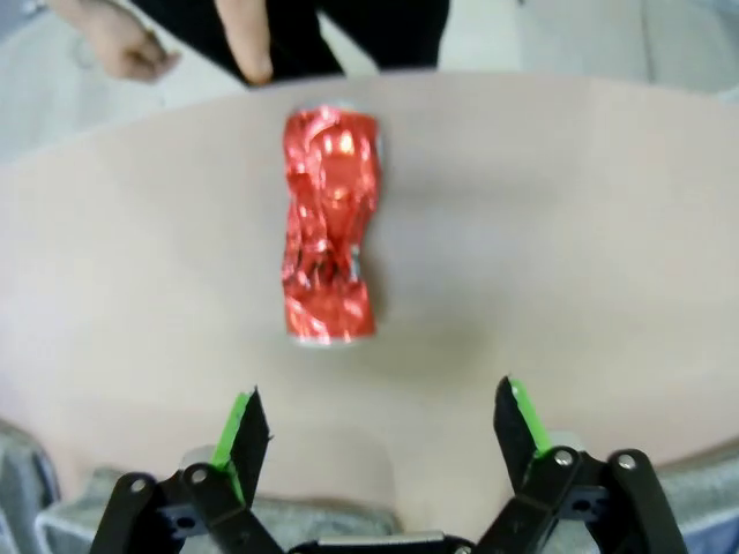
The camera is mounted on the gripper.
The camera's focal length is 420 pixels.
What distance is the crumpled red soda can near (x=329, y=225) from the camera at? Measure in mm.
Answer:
217 millimetres.
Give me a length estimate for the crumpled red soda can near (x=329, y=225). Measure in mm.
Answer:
122 millimetres.
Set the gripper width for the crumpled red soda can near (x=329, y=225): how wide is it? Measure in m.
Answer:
0.044 metres.
